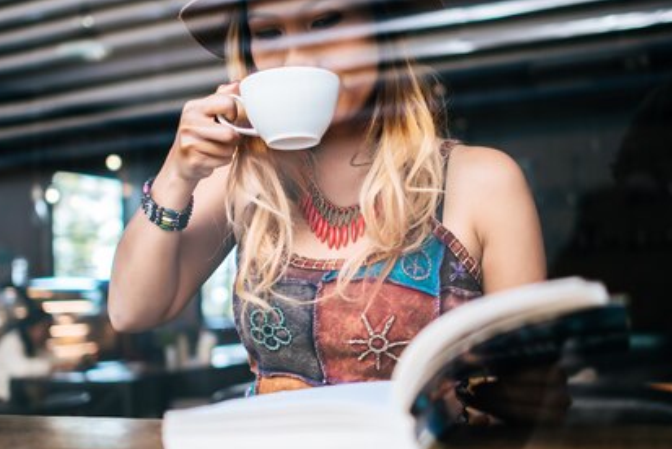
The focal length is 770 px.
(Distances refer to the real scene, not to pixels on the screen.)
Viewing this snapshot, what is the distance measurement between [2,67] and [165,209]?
1.99 meters

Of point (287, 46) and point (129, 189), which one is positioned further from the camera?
point (129, 189)

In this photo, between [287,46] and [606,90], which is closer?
[287,46]

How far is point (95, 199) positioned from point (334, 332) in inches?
74.5

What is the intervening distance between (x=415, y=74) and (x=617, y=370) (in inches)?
27.2

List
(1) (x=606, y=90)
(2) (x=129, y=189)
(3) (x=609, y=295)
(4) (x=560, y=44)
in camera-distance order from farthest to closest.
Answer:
(1) (x=606, y=90), (4) (x=560, y=44), (2) (x=129, y=189), (3) (x=609, y=295)

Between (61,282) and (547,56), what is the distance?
6.78ft

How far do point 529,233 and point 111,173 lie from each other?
2150 millimetres

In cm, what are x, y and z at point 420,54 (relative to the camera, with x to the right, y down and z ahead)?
(18, -36, 167)

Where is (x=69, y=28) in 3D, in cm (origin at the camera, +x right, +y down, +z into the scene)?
(-106, -78, 308)

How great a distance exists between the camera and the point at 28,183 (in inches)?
122

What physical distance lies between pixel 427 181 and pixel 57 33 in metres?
2.19

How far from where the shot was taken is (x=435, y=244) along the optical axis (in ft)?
4.22

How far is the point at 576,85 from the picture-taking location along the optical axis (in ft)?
11.9

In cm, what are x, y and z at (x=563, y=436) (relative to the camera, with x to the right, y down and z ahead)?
(23, 22, 80)

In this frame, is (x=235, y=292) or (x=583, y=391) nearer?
(x=583, y=391)

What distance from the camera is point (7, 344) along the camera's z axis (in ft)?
10.2

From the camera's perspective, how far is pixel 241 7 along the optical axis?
1.48 metres

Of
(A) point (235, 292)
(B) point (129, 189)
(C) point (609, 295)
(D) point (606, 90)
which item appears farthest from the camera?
(D) point (606, 90)

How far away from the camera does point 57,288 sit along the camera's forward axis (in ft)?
9.69

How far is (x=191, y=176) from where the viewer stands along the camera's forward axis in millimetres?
1194

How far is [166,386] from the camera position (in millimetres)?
3814

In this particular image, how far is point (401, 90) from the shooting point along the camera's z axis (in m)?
1.50
